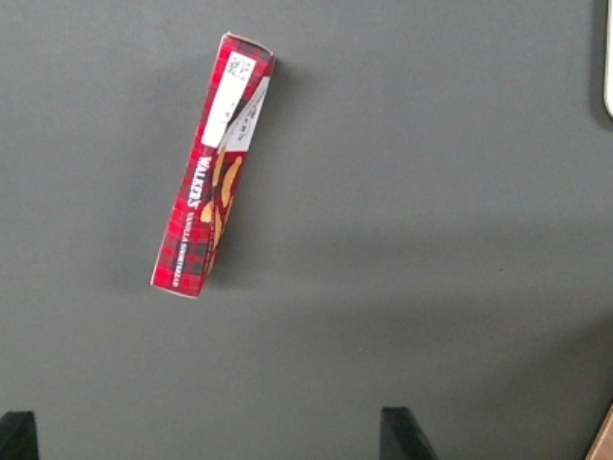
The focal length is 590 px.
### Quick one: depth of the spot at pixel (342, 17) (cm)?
About 53.3 centimeters from the camera.

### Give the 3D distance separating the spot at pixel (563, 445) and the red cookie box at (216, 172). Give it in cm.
It comes to 46.1 centimeters.

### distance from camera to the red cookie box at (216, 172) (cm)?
The red cookie box at (216, 172) sits about 46.7 centimeters away.

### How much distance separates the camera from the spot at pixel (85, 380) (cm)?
Roughly 60.7 centimeters.

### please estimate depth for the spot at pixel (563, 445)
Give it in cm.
It's 63.4 centimeters away.

